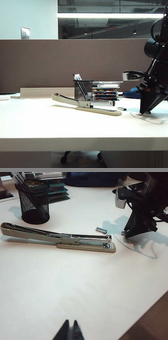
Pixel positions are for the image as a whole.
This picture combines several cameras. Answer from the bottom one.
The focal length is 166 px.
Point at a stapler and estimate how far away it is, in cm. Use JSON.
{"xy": [77, 238], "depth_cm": 42.7}
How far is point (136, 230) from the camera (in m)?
0.463
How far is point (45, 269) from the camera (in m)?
0.382
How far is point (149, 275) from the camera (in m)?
0.411
